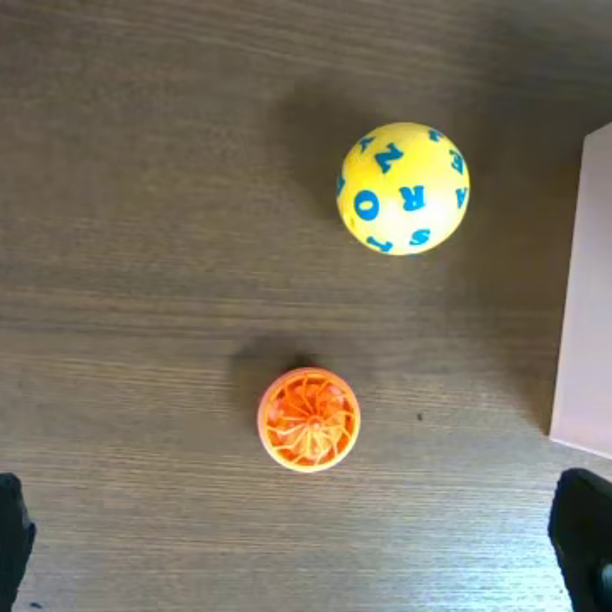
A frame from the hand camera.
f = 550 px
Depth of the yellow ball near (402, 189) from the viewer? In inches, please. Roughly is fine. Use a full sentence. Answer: In this image, the depth of the yellow ball near (402, 189) is roughly 10 in.
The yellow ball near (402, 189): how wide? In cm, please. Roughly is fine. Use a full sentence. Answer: The physical width of the yellow ball near (402, 189) comes out to 6 cm.
